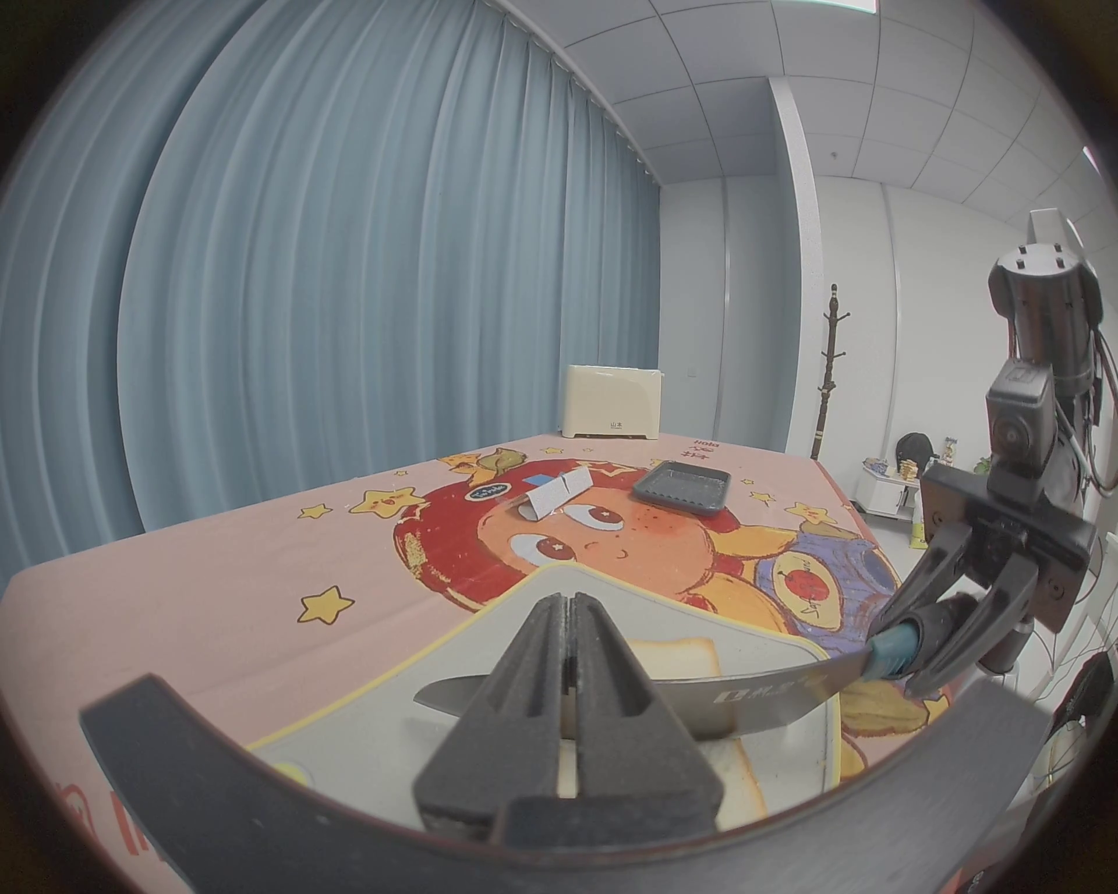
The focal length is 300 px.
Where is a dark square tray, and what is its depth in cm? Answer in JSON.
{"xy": [680, 486], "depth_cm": 37.9}
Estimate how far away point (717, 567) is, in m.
0.22
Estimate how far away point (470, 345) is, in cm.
104.8
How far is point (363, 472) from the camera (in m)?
0.81
